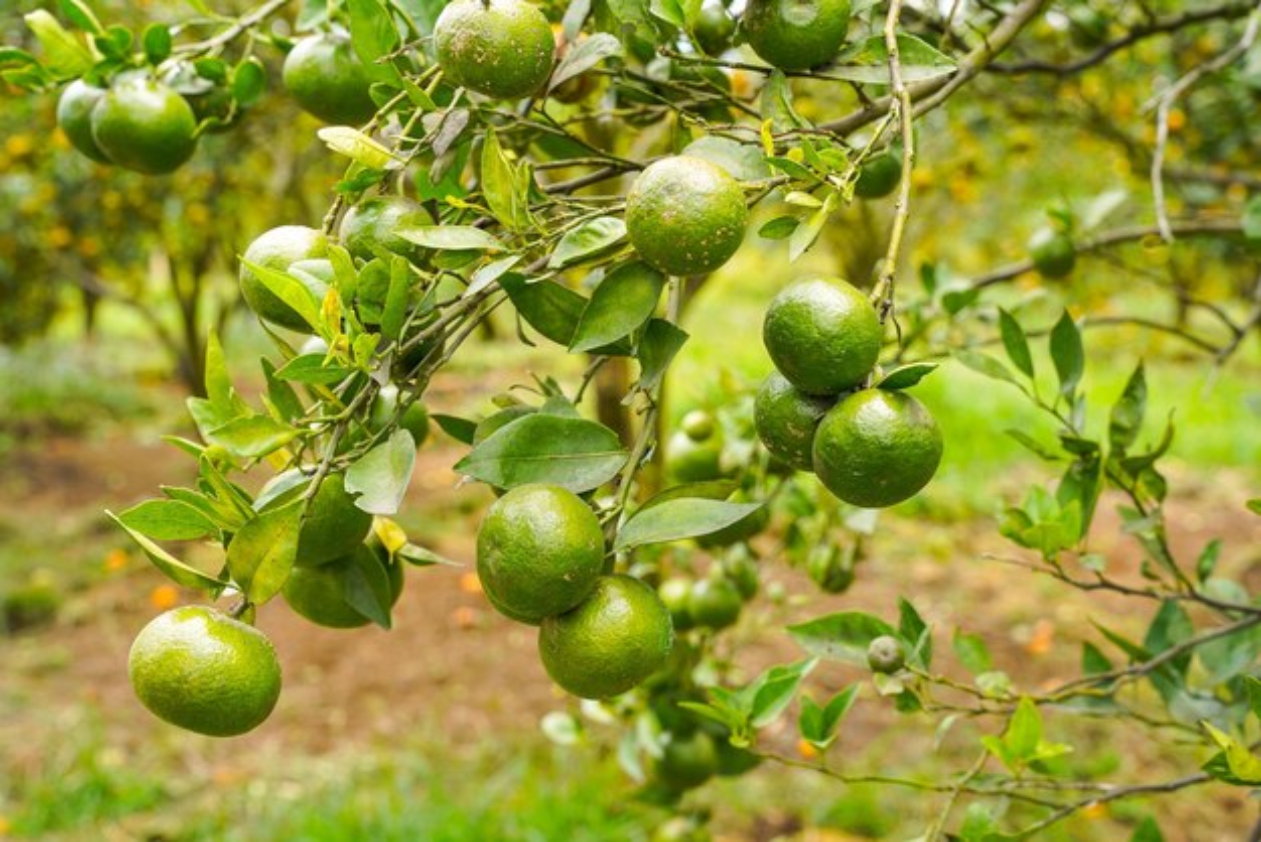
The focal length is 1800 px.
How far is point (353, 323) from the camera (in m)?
0.750
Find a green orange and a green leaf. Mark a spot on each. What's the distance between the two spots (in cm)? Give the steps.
Green orange: at (204, 671), depth ≈ 72.9 cm
Green leaf: at (546, 454), depth ≈ 78.2 cm
Gap across the image ≈ 16.2 cm
Depth gap = 78.2 - 72.9 = 5.3 cm
Total distance = √(gap across the image² + depth gap²) = √(16.2² + 5.3²) = 17.0 cm
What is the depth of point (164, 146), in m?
0.988
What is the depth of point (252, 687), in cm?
74.3
